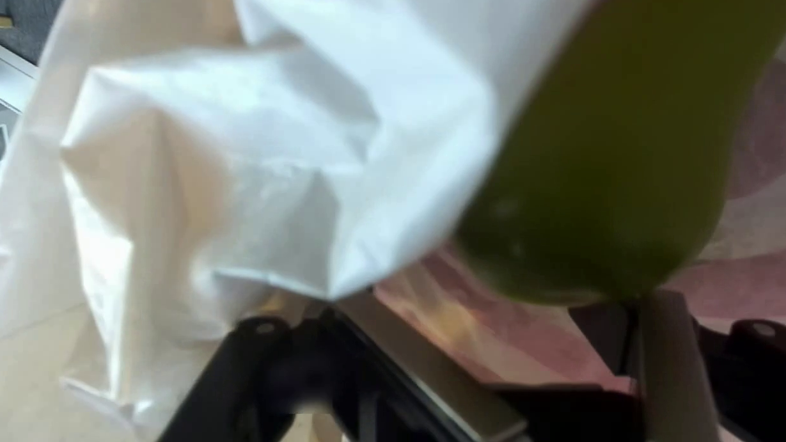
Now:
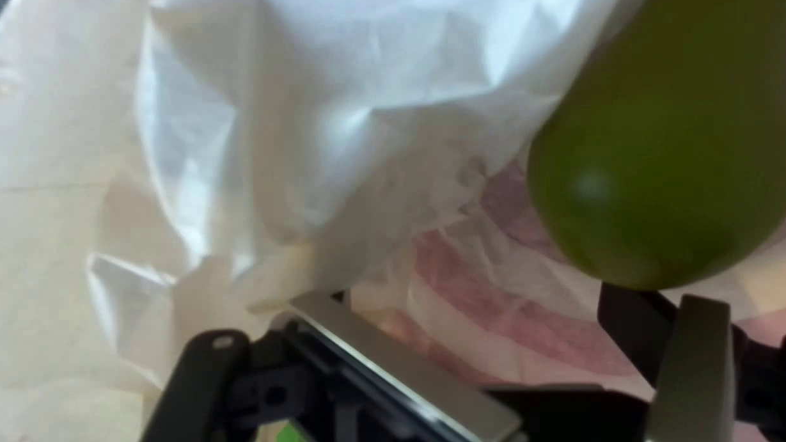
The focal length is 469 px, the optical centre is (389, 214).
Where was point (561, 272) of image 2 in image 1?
hidden
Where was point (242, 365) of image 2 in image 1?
on the gripper
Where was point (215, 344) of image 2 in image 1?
on the gripper
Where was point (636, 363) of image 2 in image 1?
on the gripper
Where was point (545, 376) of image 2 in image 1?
hidden
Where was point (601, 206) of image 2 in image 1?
moved
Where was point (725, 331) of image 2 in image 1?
on the gripper
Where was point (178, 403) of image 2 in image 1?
on the gripper
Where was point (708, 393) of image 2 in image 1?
on the gripper
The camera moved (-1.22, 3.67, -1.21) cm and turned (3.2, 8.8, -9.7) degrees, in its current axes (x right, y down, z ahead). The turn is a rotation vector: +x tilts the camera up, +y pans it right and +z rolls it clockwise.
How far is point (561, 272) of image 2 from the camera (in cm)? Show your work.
Match in image 1: hidden, so can't triangulate
Depth by eye ≈ 18.9 cm
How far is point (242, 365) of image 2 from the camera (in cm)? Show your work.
Match in image 1: it moves with the camera, so can't triangulate
Depth by eye ≈ 9.9 cm
